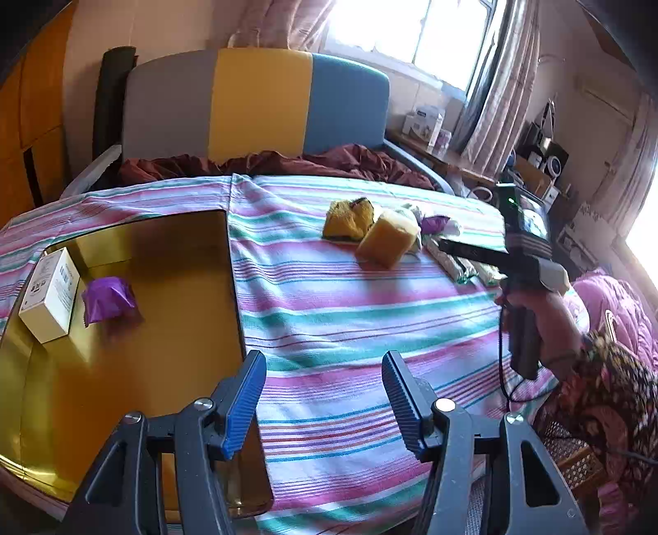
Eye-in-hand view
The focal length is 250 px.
### If this image were mirrored top-to-bottom, would the yellow sponge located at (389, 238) then be to the right or left of the purple packet located at (108, 298)?
A: right
B: left
A

### Drawing a vertical line through the purple packet located at (108, 298), how many of the yellow sponge and the purple packet located at (108, 298) lie strictly to its right in the picture: one or none?
A: one
B: none
A

### Suppose a sound pulse were emitted from the camera. Which would it hit later, the purple packet located at (108, 298) or the yellow sponge?
A: the yellow sponge
B: the purple packet
A

### If this were one lens of a stereo pair, which would show the larger disparity between left and right images: the purple packet located at (108, 298) or the yellow sponge?
A: the yellow sponge
B: the purple packet
B

